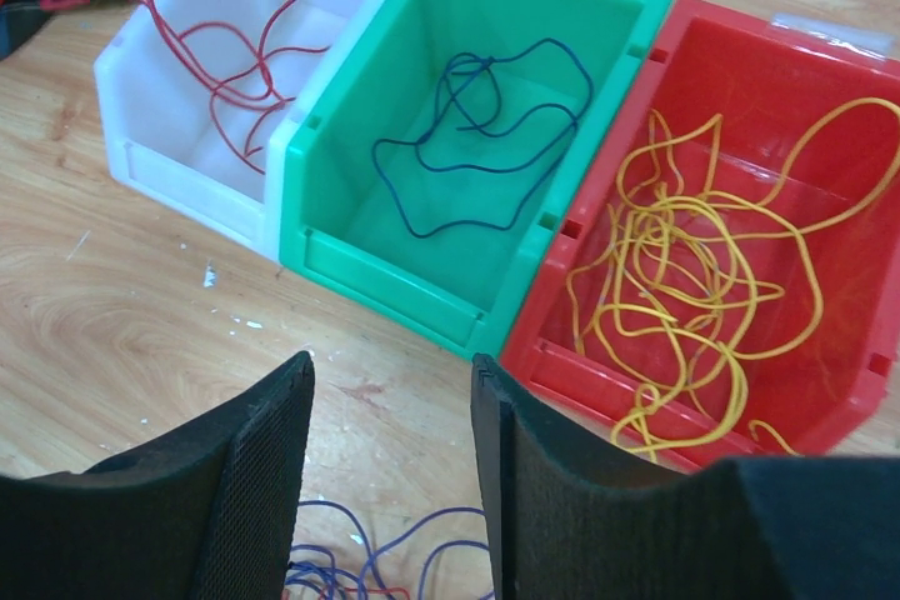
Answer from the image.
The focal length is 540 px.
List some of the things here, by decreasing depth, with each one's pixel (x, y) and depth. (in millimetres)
- blue cord: [463, 69]; 324 mm
- white plastic bin: [163, 143]; 315 mm
- green plastic bin: [463, 289]; 286 mm

